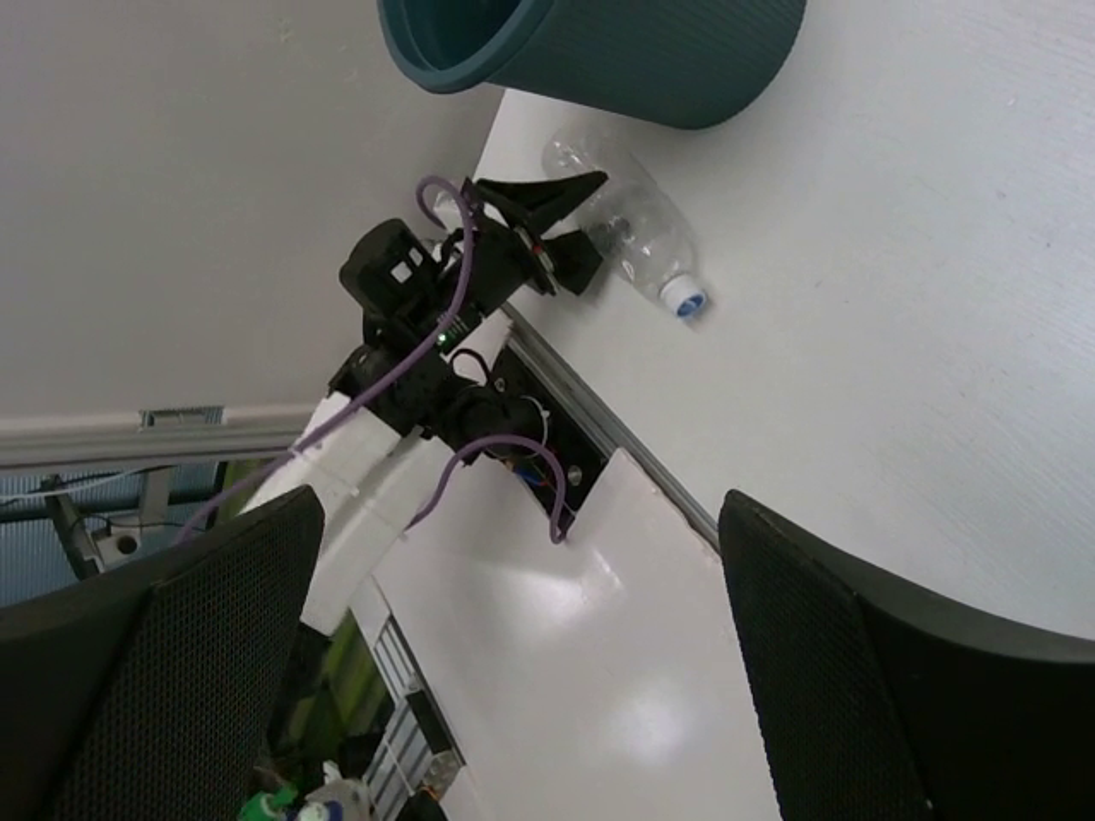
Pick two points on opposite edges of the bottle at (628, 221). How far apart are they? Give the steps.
Real size ~ 7.8 cm
Opposite edges: (597, 247), (664, 193)
Apparent size = sqrt((664 - 597)**2 + (247 - 193)**2) = 86 px
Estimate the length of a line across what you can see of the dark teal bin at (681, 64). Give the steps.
Real size ~ 28.2 cm
Opposite edges: (397, 64), (781, 64)
Apparent size = 781 - 397 = 384 px
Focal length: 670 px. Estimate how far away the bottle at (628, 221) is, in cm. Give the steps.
Depth = focal length * real size / apparent size = 670 * 7.8 / 86 = 60.8 cm
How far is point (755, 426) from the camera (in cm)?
53.2
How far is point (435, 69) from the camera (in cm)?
46.0
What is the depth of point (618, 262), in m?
0.63
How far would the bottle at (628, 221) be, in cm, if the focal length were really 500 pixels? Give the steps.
Depth = focal length * real size / apparent size = 500 * 7.8 / 86 = 45.3 cm
